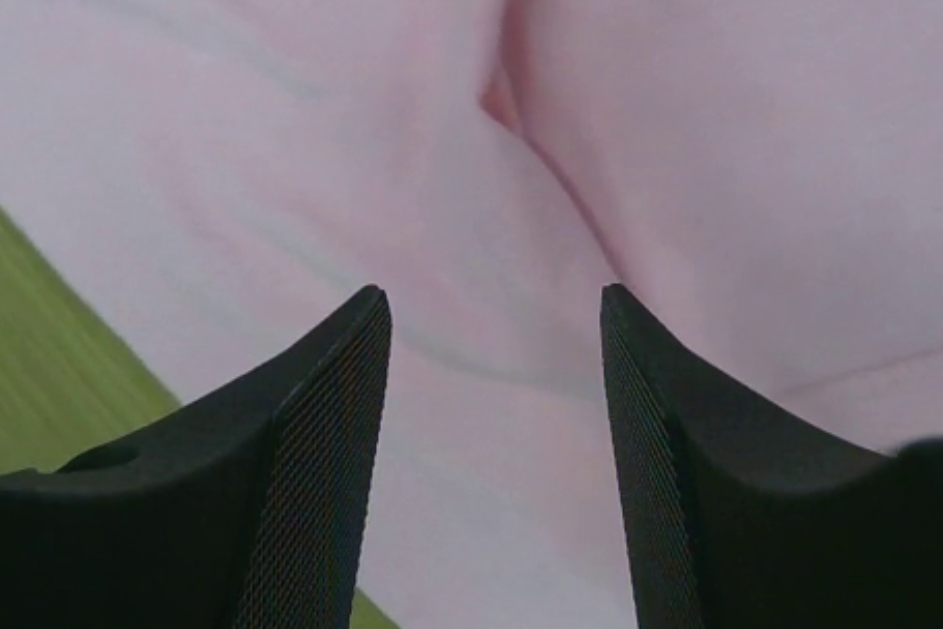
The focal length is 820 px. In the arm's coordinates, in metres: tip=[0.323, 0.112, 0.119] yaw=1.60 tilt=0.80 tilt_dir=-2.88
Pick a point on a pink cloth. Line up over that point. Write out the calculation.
Pink cloth: at (757, 7)
Going straight down, the gripper lands at: (579, 230)
Error right in the image ≈ 0.050 m
Error up in the image ≈ 0.062 m
Image right, in the arm's axes = (cos(yaw), sin(yaw)) = (cos(1.60), sin(1.60)) = (-0.029, 1.000)
Image up, in the arm's axes = (-sin(yaw), cos(yaw)) = (-1.000, -0.029)
Move = error right × image right + error up × image up = 0.050 × (-0.029, 1.000) + 0.062 × (-1.000, -0.029) = (-0.063, 0.048) m
Target = tip + move = (0.323, 0.112) + (-0.063, 0.048) = (0.260, 0.160) m
Length of the move = √((-0.063)² + 0.048²) = 0.079 m
Lined up before the move (within 0.02 m)? 0.079 ≥ 0.02, so no
